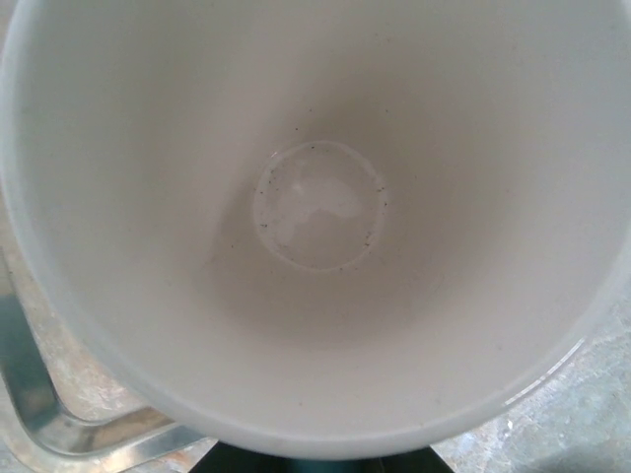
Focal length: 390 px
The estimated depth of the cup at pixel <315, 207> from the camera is 14 cm.
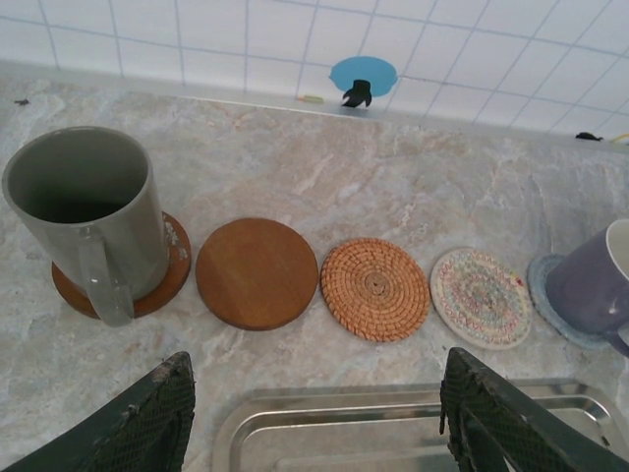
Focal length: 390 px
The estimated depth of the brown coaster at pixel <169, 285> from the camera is 32 cm.
